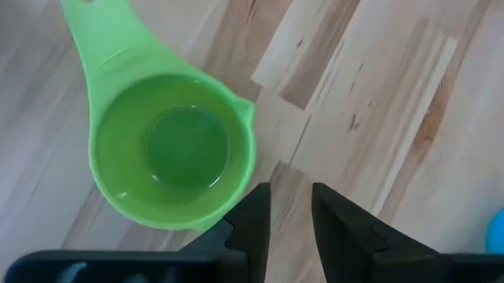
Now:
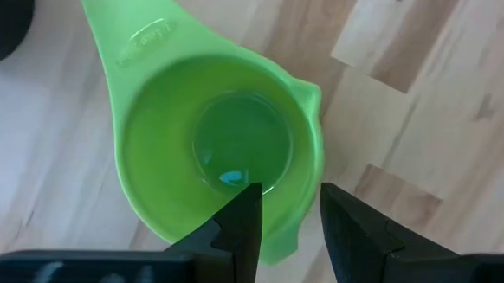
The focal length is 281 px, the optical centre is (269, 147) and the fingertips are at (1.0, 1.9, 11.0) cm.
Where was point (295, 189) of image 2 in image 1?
[230, 184]
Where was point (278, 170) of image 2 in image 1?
[219, 169]
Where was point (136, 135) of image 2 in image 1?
[106, 136]
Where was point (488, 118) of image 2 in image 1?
[355, 131]
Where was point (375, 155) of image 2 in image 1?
[284, 154]
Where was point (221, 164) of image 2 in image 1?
[171, 164]
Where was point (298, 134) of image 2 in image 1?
[235, 140]
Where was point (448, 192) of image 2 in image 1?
[333, 181]
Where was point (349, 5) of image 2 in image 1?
[264, 45]
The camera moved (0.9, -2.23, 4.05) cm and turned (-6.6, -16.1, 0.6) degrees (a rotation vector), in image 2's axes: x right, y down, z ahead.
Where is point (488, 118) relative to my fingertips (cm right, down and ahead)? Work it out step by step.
In image 1: (355, 131)
Lens distortion: small, but the parallax is too slight for a reliable depth
Depth ≈ 14.1 cm
Right of the camera ≈ 11.2 cm
Down from the camera ≈ -1.5 cm
Offset = (right, down, depth) - fingertips = (11.2, -1.5, 14.1) - (1.0, 1.9, 11.0) = (10.2, -3.4, 3.1) cm
Would the fingertips close on that exact spot? no
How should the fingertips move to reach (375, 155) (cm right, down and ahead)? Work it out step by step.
In image 1: (284, 154)
Lens distortion: small
Corrected for the turn = (284, 154) rotated by (6.6, 16.1, -0.6) degrees = (367, 120)
Shift in y = 120 - 155 = -35 px
Pixels from centre = 120 - 147 = -27 px
Depth = (focal length · move down - pixels from centre · move ahead) / shift = (281 · (-2.23) - (-27) · 4.05) / (-35) = (-626.63 - (-109.35)) / (-35) = -517.28 / (-35) = 14.8 cm
Right of the camera = (x - centre x) · depth / focal length = (375 - 269) · 14.8 / 281 = 5.6 cm
Down from the camera = (y - centre y) · depth / focal length = (155 - 147) · 14.8 / 281 = 0.4 cm
Offset = (right, down, depth) - fingertips = (5.6, 0.4, 14.8) - (1.0, 1.9, 11.0) = (4.6, -1.5, 3.8) cm
Would the fingertips close on that exact spot? no
